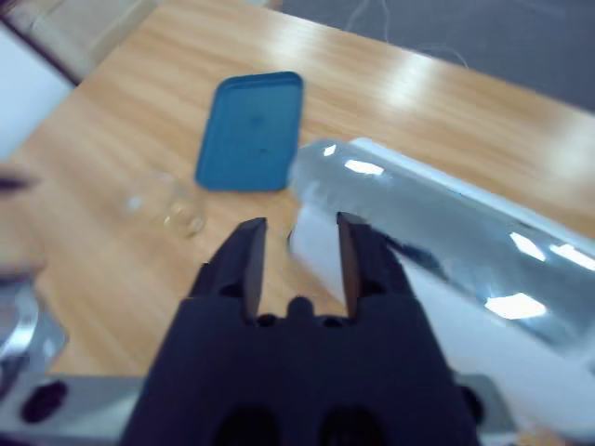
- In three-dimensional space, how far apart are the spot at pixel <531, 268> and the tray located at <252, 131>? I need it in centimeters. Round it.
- 44 centimeters
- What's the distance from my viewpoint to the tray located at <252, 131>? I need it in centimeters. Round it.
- 47 centimeters
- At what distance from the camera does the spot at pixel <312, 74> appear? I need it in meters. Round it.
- 0.49 meters
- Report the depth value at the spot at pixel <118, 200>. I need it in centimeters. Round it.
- 48 centimeters
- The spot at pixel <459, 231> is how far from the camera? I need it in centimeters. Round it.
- 14 centimeters
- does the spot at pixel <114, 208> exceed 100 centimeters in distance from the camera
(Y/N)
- N
